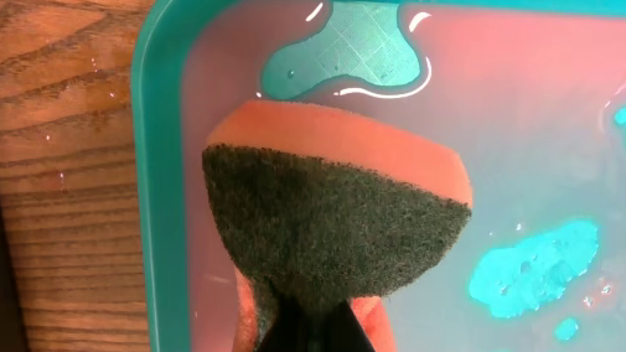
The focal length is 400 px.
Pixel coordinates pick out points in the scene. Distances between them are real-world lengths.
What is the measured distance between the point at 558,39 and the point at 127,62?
6.44 inches

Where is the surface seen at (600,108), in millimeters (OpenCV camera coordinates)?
(118, -28, 163)

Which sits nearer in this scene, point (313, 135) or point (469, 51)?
point (313, 135)

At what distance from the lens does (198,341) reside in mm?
181

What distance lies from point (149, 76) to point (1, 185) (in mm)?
79

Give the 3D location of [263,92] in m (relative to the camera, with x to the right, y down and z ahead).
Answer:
(-0.019, -0.031, 0.152)

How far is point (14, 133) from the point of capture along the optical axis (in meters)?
0.15

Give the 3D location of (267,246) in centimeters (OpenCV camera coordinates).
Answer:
(-1.0, 1.5, 8.4)

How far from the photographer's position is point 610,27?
15.3cm

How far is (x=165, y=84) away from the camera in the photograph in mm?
144

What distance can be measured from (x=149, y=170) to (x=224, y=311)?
7.2cm

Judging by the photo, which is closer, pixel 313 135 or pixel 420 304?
pixel 313 135

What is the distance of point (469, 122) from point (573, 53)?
47 mm

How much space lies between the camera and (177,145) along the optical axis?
15.4 centimetres

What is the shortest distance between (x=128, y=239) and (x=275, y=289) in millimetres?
107

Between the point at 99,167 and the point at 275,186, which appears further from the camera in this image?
the point at 99,167

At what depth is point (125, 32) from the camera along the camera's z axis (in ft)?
0.47

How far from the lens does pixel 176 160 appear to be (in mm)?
155

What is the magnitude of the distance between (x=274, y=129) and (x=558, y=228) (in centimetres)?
15.2

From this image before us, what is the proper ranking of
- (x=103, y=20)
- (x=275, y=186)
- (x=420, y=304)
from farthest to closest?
1. (x=420, y=304)
2. (x=103, y=20)
3. (x=275, y=186)

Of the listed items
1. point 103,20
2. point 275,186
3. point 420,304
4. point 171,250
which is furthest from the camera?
point 420,304

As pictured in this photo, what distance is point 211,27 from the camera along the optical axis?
144mm

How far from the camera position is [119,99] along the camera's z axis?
0.15 meters
